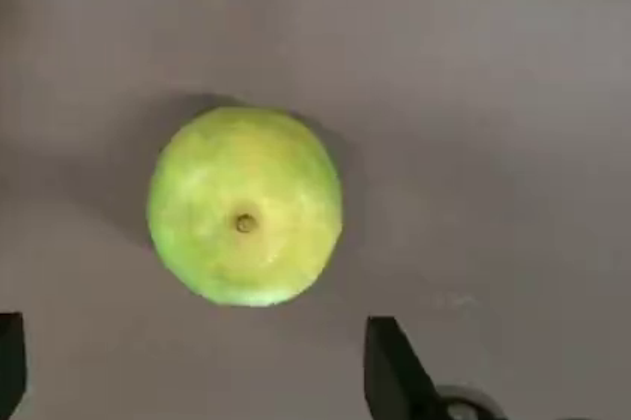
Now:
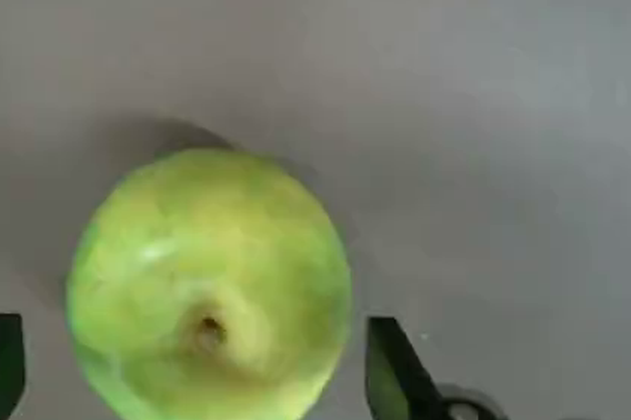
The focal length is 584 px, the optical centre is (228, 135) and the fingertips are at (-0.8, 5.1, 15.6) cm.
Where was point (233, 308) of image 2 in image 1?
[260, 205]
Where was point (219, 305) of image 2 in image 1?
[251, 204]
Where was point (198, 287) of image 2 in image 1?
[235, 193]
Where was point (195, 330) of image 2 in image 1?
[236, 221]
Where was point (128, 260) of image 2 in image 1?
[186, 177]
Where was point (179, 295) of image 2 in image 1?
[222, 199]
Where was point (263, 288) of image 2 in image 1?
[278, 191]
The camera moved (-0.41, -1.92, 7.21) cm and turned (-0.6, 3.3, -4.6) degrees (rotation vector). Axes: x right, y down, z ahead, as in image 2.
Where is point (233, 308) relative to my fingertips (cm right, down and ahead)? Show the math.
Same point in image 1: (260, 205)
Lens distortion: small
Corrected for the turn = (260, 205) rotated by (0.6, -3.3, 4.6) degrees = (221, 200)
Parallax in y = 200 - 308 = -108 px
Pixels from centre = 200 - 135 = 65 px
Depth = (focal length * move down - pixels from centre * move ahead) / parallax = (584 * (-1.92) - 65 * 7.21) / (-108) = (-1121.28 - 468.65) / (-108) = -1589.93 / (-108) = 14.7 cm
Right of the camera = (x - centre x) * depth / focal length = (233 - 228) * 14.7 / 584 = 0.1 cm
Down from the camera = (y - centre y) * depth / focal length = (308 - 135) * 14.7 / 584 = 4.4 cm
From the fingertips = (right, down, depth) - fingertips = (0.1, 4.4, 14.7) - (-0.8, 5.1, 15.6) = (0.9, -0.7, -0.9) cm
Would closing now pinch that exact spot? yes
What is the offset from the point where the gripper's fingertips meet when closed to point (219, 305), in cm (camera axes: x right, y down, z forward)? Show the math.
Same point in image 1: (251, 204)
Lens distortion: small
Corrected for the turn = (251, 204) rotated by (0.6, -3.3, 4.6) degrees = (212, 198)
Parallax in y = 198 - 305 = -107 px
Pixels from centre = 198 - 135 = 63 px
Depth = (focal length * move down - pixels from centre * move ahead) / parallax = (584 * (-1.92) - 63 * 7.21) / (-107) = (-1121.28 - 454.23) / (-107) = -1575.51 / (-107) = 14.7 cm
Right of the camera = (x - centre x) * depth / focal length = (219 - 228) * 14.7 / 584 = -0.2 cm
Down from the camera = (y - centre y) * depth / focal length = (305 - 135) * 14.7 / 584 = 4.3 cm
From the fingertips = (right, down, depth) - fingertips = (-0.2, 4.3, 14.7) - (-0.8, 5.1, 15.6) = (0.6, -0.8, -0.9) cm
Would closing now pinch that exact spot? yes
